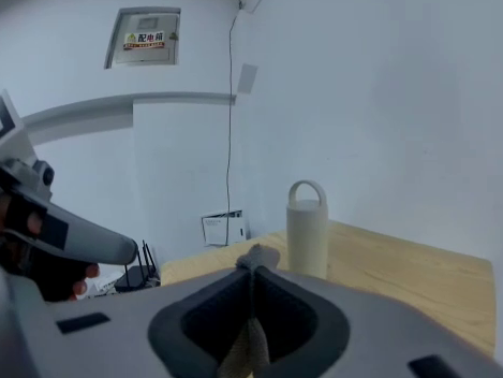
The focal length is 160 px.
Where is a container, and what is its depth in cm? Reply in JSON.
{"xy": [307, 231], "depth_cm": 20.3}
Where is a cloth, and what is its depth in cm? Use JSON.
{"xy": [256, 258], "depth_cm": 11.1}
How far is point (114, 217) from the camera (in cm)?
85.8
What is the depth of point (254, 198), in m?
1.11
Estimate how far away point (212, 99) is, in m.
0.99
